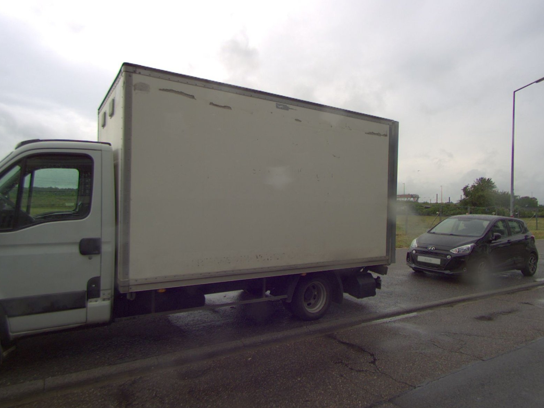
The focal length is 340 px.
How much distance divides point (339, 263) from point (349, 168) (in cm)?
135

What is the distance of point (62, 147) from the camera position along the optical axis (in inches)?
128

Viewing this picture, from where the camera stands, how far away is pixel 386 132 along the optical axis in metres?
5.54

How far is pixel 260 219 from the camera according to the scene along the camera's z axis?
427 cm

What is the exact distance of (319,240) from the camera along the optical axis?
483 centimetres

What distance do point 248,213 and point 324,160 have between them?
1405 mm

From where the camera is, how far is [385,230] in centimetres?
560

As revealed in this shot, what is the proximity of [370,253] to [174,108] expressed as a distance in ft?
11.8

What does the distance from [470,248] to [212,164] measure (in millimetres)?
6766

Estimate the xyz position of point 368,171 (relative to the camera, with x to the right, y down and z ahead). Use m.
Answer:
(1.48, -0.48, 5.35)

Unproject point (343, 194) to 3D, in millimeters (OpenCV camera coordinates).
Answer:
(1051, -136, 5070)

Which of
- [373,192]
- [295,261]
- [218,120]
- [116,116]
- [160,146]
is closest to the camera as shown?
[116,116]

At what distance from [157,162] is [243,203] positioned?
112cm

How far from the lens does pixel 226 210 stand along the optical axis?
3.99 meters

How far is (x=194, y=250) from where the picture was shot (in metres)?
3.79

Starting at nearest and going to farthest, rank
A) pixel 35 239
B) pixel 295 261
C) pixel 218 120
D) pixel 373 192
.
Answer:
pixel 35 239
pixel 218 120
pixel 295 261
pixel 373 192

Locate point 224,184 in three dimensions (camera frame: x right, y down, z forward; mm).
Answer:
(-558, -220, 3973)

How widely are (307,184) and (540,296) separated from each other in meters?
5.62

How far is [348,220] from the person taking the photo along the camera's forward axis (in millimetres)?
5148

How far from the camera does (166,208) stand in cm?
362

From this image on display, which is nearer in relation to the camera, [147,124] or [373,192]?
[147,124]

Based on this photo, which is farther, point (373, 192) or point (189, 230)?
point (373, 192)
